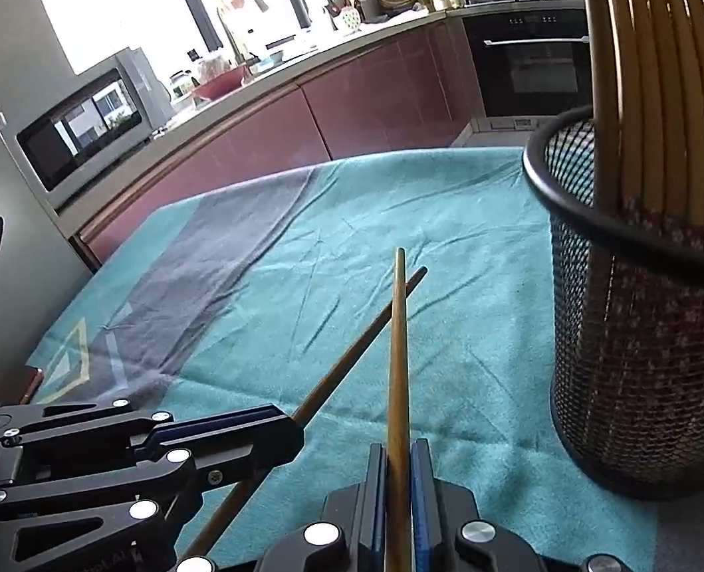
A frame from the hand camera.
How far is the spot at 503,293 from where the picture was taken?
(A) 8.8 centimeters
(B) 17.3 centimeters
B
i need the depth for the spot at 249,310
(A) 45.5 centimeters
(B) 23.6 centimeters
B
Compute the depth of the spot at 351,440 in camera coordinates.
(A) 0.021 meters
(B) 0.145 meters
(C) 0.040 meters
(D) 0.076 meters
B
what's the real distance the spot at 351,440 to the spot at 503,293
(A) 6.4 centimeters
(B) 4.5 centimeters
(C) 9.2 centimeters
C
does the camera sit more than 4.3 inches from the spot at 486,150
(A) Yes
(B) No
A
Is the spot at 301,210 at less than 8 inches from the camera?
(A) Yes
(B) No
B
